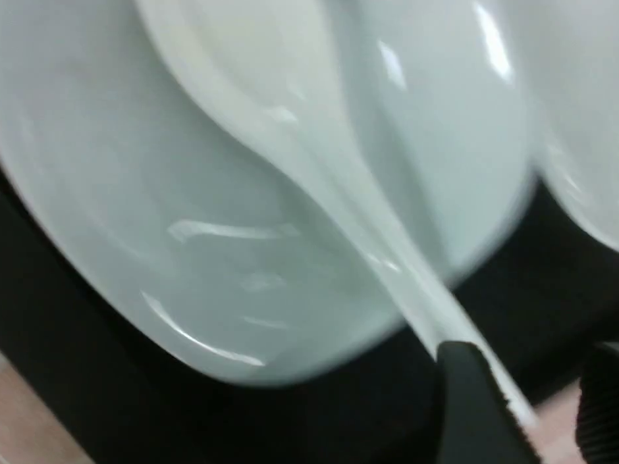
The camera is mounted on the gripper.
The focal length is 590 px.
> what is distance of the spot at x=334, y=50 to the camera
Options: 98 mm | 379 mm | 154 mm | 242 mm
154 mm
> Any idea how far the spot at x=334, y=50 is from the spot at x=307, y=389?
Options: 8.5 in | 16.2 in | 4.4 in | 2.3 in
4.4 in
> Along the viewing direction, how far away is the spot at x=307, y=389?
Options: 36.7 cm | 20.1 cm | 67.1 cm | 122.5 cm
20.1 cm
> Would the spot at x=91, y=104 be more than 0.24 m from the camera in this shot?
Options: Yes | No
No
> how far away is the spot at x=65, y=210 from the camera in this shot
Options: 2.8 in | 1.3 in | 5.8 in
5.8 in
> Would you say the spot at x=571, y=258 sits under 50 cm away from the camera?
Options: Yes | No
Yes
